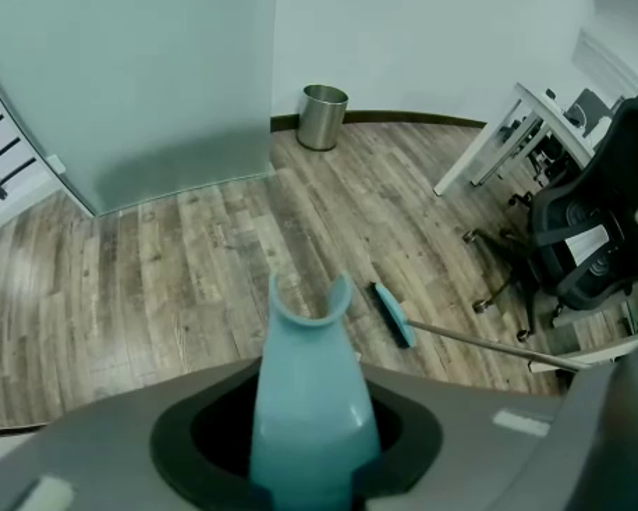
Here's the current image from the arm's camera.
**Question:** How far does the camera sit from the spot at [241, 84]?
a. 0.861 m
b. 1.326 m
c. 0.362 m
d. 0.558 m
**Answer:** d. 0.558 m

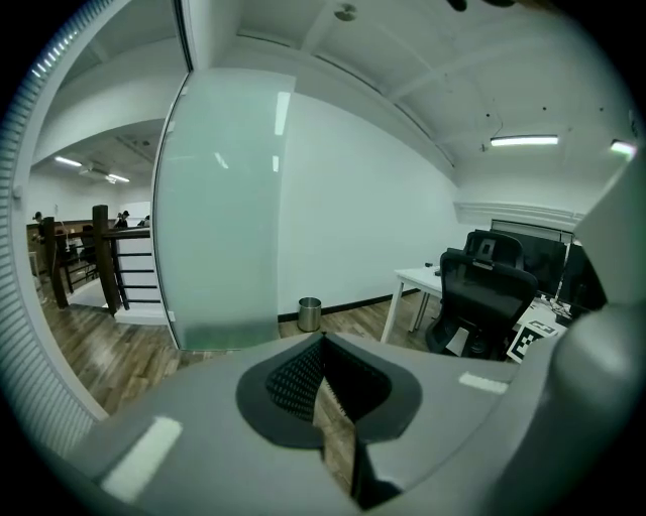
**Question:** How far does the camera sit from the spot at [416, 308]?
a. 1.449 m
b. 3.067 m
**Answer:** a. 1.449 m

